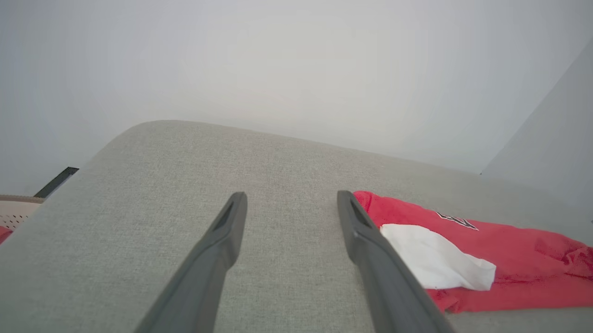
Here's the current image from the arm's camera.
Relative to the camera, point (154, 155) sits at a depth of 34.4 centimeters.
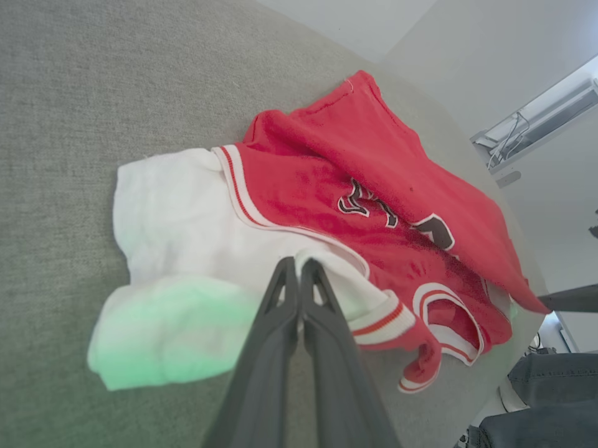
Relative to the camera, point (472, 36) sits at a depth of 74.5 centimeters.
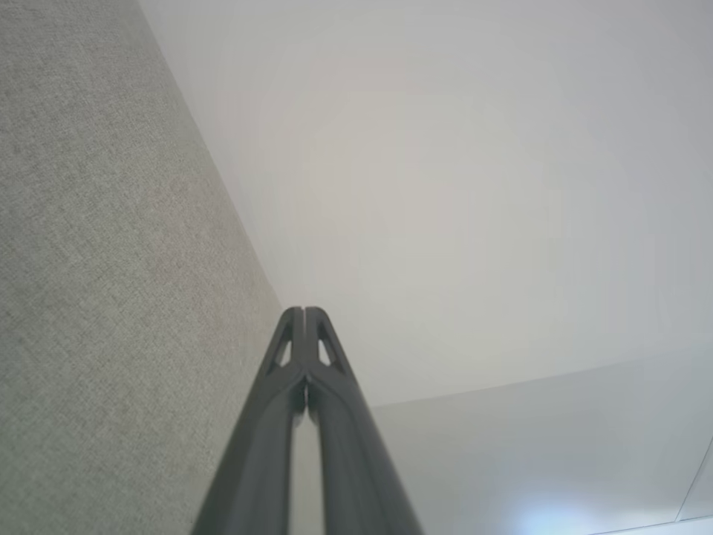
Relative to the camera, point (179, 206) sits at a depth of 26.4 centimeters.
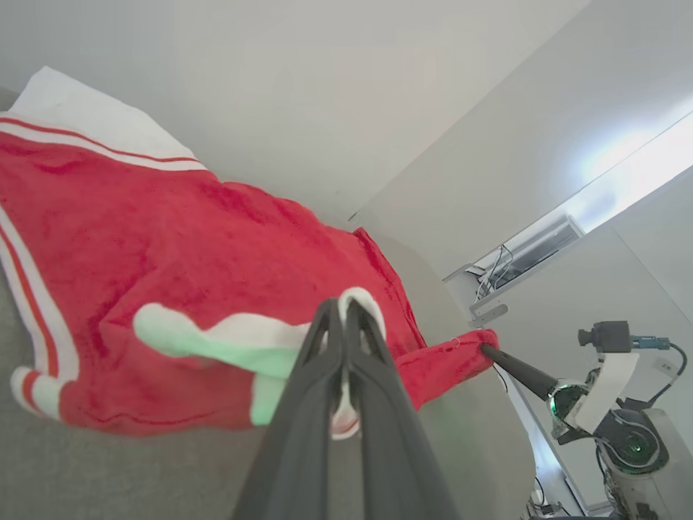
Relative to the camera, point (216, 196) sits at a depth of 33.2 centimeters.
